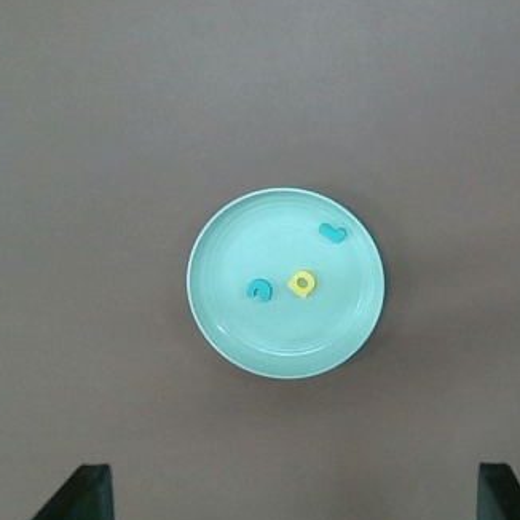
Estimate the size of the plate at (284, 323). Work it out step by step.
Actual size ≈ 19.8 cm
Opposite edges: (187, 283), (383, 283)
Size in pixels = 383 - 187 = 196 px
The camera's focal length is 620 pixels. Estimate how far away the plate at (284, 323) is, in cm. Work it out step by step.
Depth = focal length × actual size / size in pixels = 620 × 19.8 / 196 = 62.6 cm
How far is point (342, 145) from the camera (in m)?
0.62
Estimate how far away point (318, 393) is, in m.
0.67
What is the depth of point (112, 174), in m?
0.63
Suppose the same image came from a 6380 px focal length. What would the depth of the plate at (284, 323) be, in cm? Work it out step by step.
Depth = focal length × actual size / size in pixels = 6380 × 19.8 / 196 = 644.5 cm
